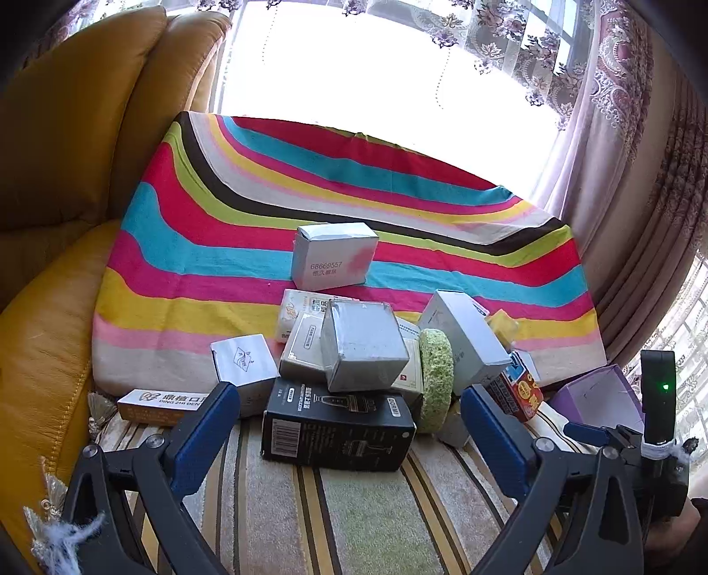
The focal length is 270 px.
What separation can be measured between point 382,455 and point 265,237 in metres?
0.320

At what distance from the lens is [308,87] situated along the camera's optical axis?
1.708ft

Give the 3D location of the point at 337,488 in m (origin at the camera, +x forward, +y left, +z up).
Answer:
(0.127, 0.006, -0.100)

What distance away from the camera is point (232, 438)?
0.146m

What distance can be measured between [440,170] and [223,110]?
0.627m

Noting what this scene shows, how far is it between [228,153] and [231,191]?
108 mm

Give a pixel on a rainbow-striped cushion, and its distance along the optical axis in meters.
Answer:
[309,199], 0.510 meters

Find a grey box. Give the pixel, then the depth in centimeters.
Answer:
(363, 345), 14.6 centimeters

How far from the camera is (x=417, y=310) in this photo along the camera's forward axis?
1.059 ft

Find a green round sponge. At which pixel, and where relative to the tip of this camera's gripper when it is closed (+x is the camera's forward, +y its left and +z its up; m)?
[436,380], offset (0.033, -0.056, -0.012)

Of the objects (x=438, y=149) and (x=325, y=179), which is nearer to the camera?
(x=325, y=179)

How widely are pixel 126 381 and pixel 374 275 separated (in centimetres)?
30.6

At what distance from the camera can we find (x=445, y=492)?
0.128m

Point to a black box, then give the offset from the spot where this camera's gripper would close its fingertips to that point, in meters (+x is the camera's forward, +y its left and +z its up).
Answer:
(338,427), offset (0.003, 0.005, -0.029)

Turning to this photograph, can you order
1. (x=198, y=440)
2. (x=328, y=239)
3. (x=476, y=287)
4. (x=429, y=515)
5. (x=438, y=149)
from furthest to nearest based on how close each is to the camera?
1. (x=438, y=149)
2. (x=476, y=287)
3. (x=328, y=239)
4. (x=429, y=515)
5. (x=198, y=440)

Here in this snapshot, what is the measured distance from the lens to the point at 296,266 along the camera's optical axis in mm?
288

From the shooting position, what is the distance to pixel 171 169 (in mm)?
267

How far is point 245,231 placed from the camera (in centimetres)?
36.4

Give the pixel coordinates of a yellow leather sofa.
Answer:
[66,177]

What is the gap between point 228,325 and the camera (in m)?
0.234

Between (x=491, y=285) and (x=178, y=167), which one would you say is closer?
(x=178, y=167)

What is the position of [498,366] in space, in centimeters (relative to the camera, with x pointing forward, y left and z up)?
(18.0, -11.1, -4.5)
